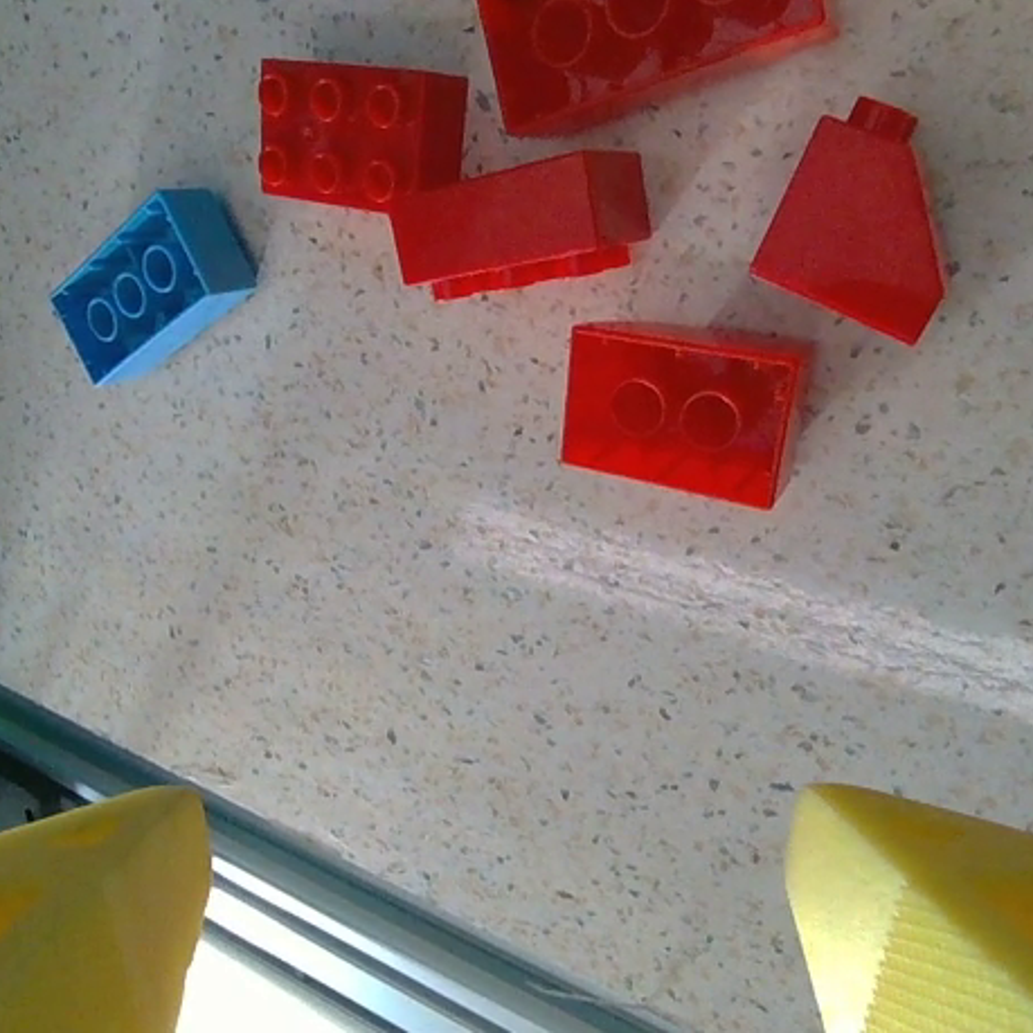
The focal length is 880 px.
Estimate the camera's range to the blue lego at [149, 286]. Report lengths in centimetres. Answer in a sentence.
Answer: The range from the camera to the blue lego at [149, 286] is 25.3 centimetres.
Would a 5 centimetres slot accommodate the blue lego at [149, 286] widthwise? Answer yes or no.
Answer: Yes
